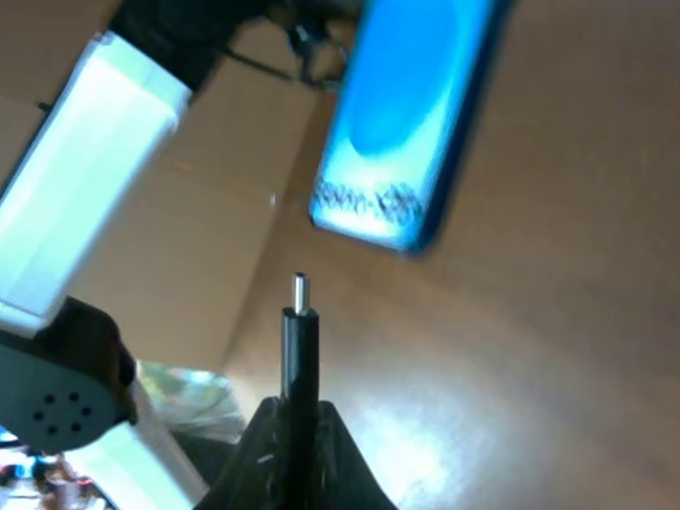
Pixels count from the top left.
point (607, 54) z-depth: 15.8 inches
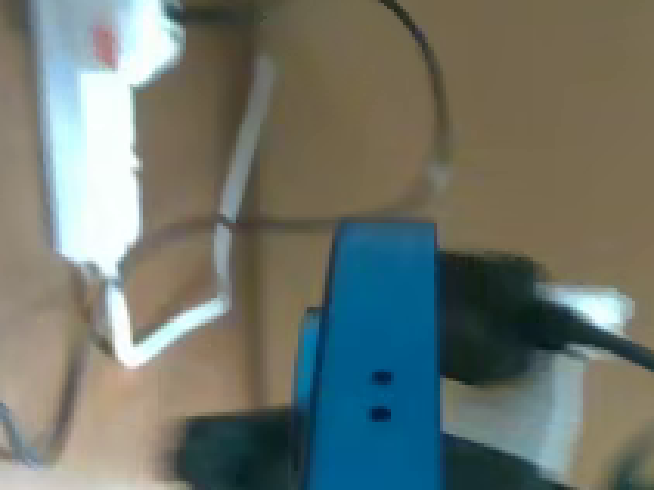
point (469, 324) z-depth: 12.4 inches
